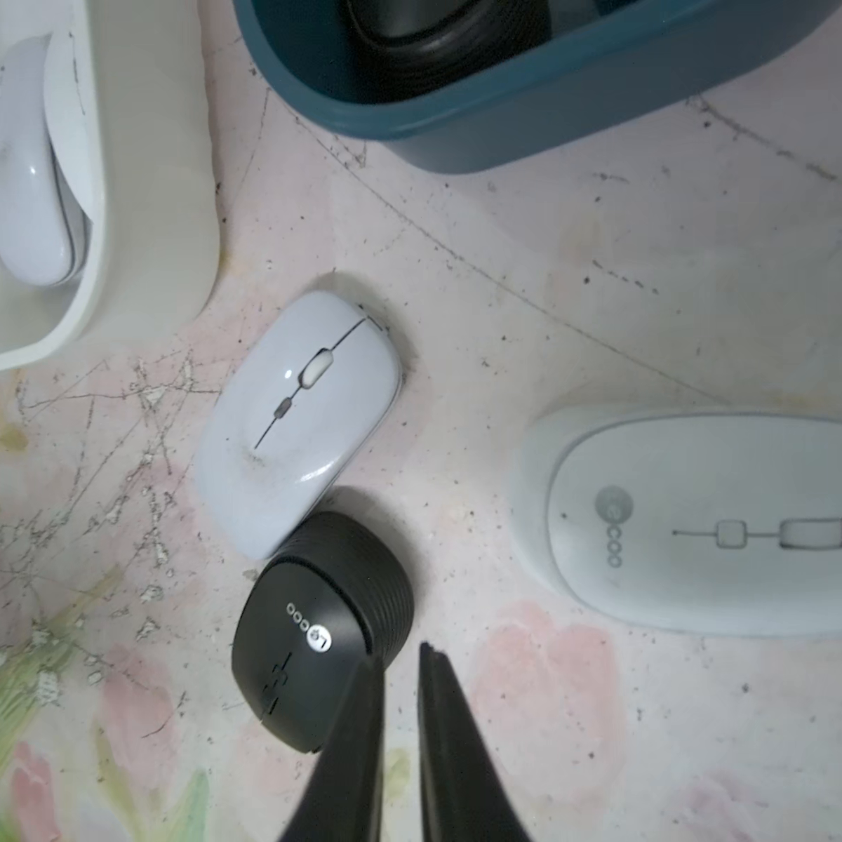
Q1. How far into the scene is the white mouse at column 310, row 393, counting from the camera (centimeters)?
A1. Looks like 16.9 cm.

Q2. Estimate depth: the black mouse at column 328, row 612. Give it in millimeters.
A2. 165 mm or so.

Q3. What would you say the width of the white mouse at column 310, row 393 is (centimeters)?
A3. roughly 5.6 cm

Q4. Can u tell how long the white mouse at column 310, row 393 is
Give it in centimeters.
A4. 10.1 cm or so.

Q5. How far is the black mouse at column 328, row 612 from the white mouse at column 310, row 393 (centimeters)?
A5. Best guess: 7.2 cm.

